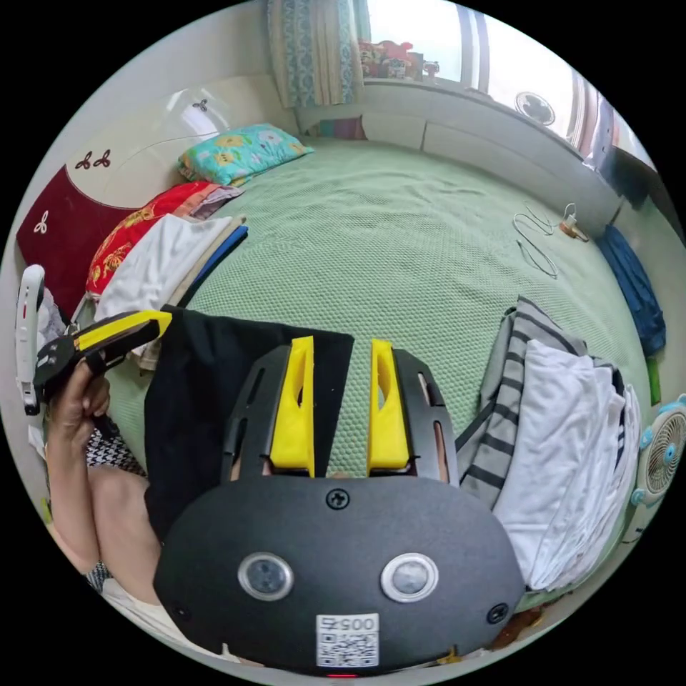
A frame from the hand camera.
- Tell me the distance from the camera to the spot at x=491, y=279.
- 27.6 centimetres
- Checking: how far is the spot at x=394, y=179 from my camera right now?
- 47.0 centimetres
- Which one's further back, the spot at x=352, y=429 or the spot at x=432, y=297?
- The spot at x=432, y=297
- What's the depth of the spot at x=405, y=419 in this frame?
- 7.3 centimetres
